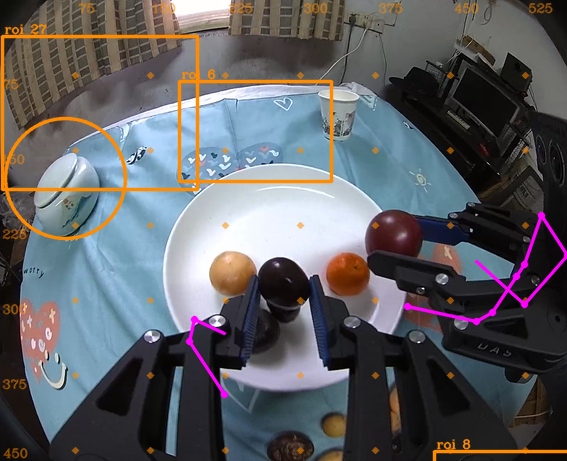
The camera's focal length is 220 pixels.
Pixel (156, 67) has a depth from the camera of 599 mm.
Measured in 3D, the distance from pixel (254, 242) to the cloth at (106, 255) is 202 mm.
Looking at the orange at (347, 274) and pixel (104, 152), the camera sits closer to the orange at (347, 274).
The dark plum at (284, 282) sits 106 mm from the camera.
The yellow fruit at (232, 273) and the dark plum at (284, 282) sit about 96 mm from each other.
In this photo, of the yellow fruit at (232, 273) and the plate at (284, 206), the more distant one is the plate.
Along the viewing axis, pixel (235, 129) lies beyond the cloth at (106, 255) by 143 mm.
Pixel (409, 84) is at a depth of 826 mm.
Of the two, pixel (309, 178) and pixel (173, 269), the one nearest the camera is pixel (173, 269).
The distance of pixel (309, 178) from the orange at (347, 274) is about 136 mm.
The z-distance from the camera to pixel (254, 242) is 243 mm.
